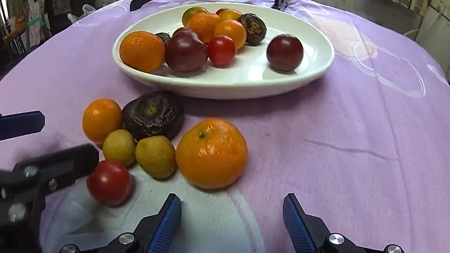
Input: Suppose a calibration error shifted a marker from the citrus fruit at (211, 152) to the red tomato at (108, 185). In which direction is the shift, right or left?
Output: left
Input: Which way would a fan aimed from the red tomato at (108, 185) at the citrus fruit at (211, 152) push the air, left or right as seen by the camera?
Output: right
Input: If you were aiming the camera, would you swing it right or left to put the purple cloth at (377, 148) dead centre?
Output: right
